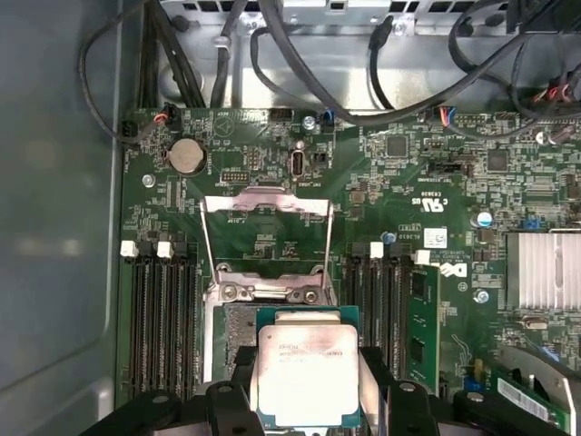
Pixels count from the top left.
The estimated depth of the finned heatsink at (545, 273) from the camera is 19 centimetres.
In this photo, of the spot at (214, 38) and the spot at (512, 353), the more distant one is the spot at (214, 38).
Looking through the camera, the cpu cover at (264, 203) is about 21 centimetres away.
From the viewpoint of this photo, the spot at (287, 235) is 21 centimetres away.
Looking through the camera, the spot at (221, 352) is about 21 centimetres away.
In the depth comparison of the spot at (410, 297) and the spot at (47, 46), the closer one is the spot at (47, 46).
